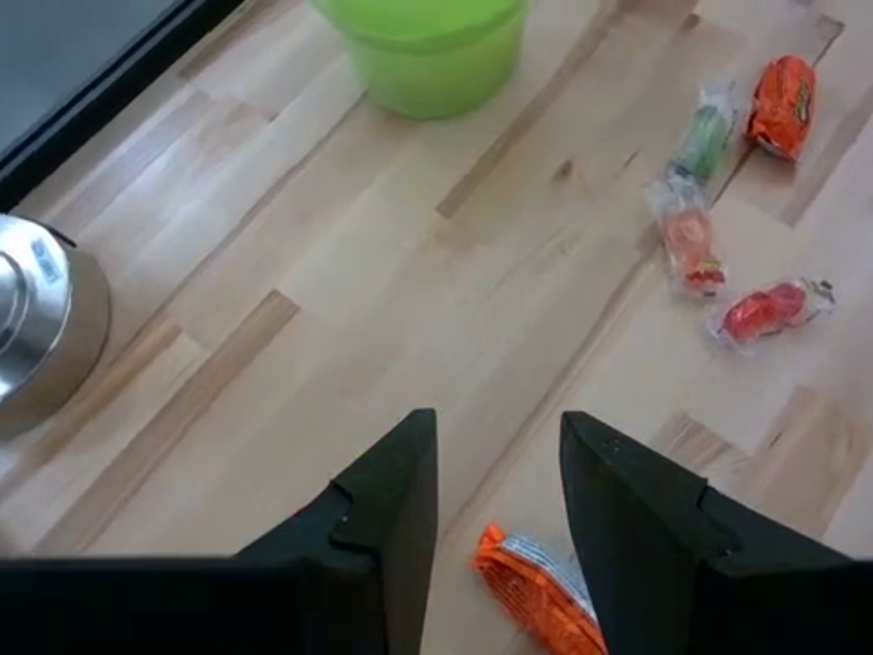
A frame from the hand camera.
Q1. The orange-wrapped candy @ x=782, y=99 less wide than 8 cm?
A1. yes

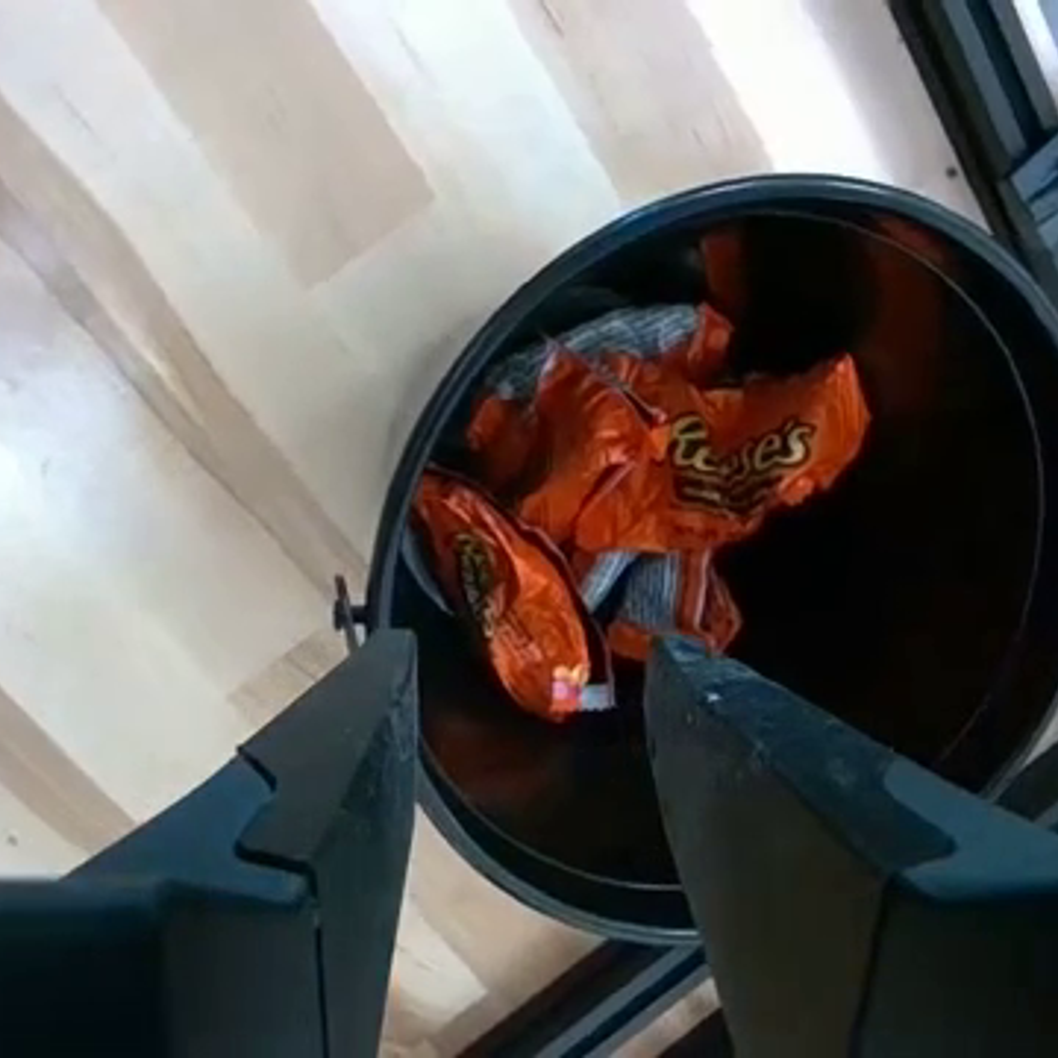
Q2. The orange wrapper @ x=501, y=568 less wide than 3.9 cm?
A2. yes

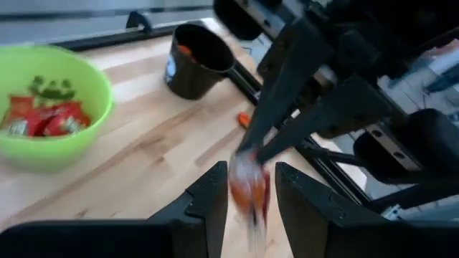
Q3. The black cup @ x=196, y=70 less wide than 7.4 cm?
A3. no

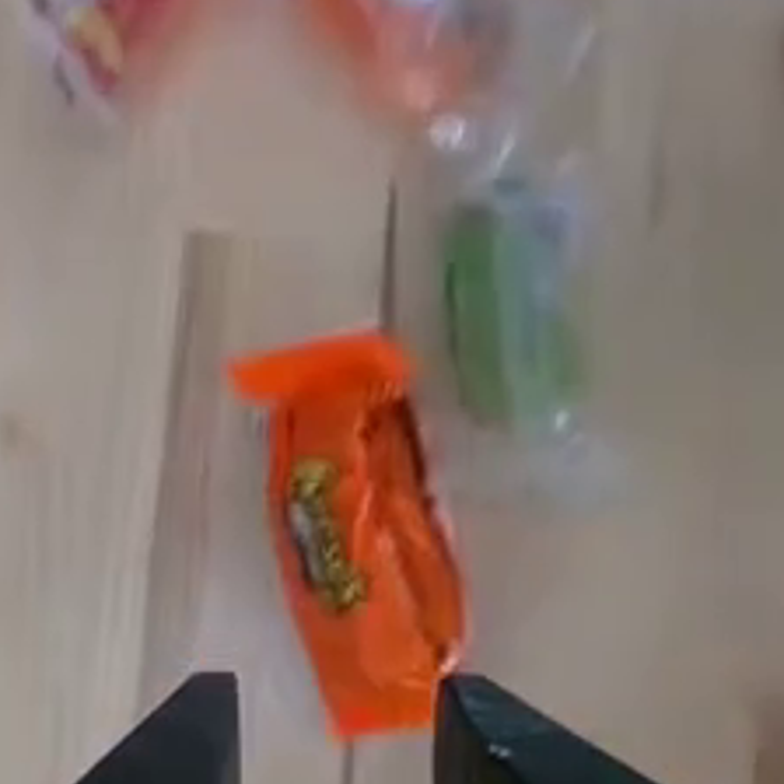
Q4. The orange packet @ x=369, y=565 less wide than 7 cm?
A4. yes

